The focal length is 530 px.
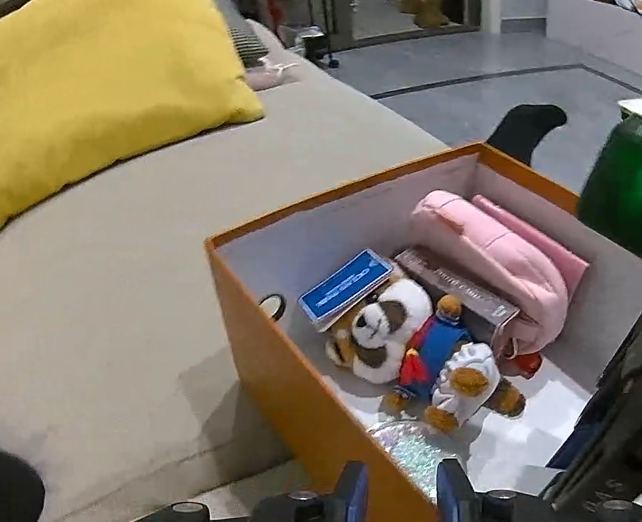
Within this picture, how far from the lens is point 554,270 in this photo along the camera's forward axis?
1.015 ft

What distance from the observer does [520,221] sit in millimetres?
330

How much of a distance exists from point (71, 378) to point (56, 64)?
57.7 centimetres

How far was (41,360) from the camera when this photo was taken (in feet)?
1.478

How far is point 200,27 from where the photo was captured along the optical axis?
0.767 meters

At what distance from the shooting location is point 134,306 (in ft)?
1.571

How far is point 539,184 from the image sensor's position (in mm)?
331

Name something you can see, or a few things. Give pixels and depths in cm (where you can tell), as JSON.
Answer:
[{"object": "orange box", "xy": [289, 370]}, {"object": "yellow cushion", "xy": [99, 80], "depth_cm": 73.5}, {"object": "beige sofa", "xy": [70, 335], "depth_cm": 46.9}]

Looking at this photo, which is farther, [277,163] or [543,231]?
[277,163]

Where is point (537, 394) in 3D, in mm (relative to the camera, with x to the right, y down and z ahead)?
(138, 84, 314)

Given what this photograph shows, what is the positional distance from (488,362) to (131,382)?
0.893 feet

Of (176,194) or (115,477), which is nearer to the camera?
(115,477)

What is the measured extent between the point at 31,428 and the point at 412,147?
49.5cm

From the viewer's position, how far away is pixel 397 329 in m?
0.316

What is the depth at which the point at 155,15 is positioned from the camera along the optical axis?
0.767 meters

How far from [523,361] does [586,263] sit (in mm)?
75

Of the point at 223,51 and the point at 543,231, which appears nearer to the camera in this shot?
the point at 543,231

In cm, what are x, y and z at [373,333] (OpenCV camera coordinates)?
(3.1, 4.3, 32.1)
